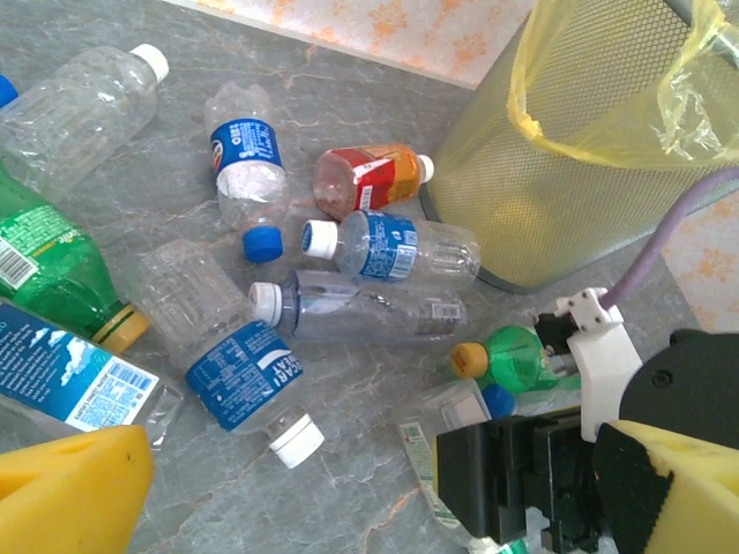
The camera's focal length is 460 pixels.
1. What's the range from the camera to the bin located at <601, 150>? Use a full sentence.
The camera sees the bin located at <601, 150> at a depth of 32.4 cm.
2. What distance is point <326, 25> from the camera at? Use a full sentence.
The camera is separated from point <326, 25> by 59.2 cm.
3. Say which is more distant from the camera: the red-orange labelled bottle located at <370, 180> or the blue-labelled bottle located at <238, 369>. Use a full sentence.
Of the red-orange labelled bottle located at <370, 180> and the blue-labelled bottle located at <238, 369>, the more distant from the viewpoint is the red-orange labelled bottle.
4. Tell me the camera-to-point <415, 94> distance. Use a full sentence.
The distance between the lens and point <415, 94> is 61.4 cm.
